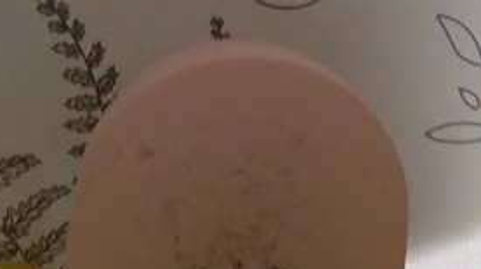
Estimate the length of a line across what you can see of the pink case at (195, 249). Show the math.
True size ~ 3.9 cm
Endpoints: (66, 249), (405, 249)
Size in pixels = 405 - 66 = 339 px
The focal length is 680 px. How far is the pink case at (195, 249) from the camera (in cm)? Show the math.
Distance from the camera = focal length * true size / size in pixels = 680 * 3.9 / 339 = 7.8 cm
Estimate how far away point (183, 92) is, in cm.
7.4
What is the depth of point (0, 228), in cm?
9.9
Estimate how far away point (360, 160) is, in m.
0.077
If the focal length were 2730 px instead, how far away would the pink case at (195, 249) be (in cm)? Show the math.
Distance from the camera = focal length * true size / size in pixels = 2730 * 3.9 / 339 = 31.4 cm
